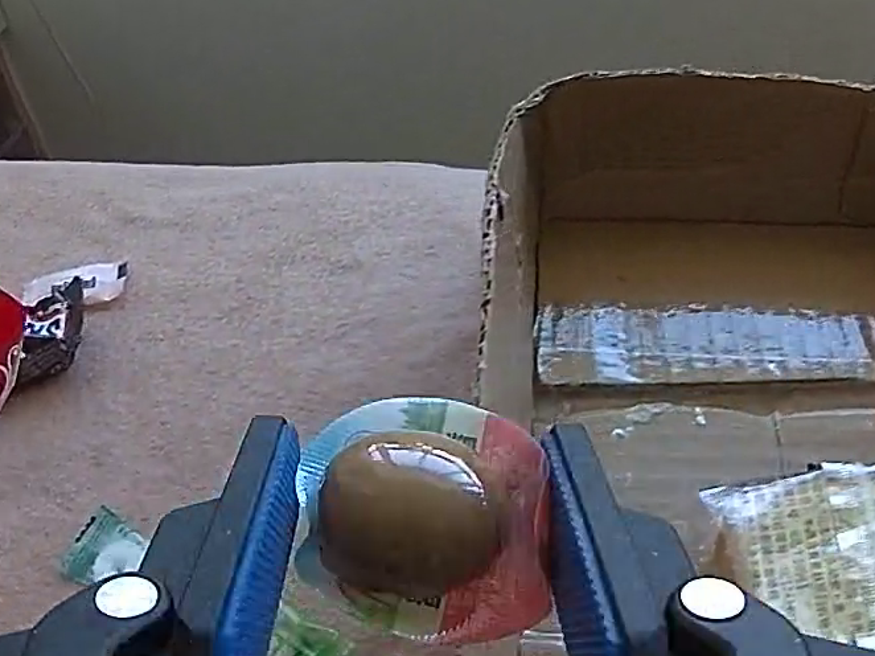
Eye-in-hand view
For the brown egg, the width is 2.4 cm.
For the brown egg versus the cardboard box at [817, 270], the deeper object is the cardboard box.
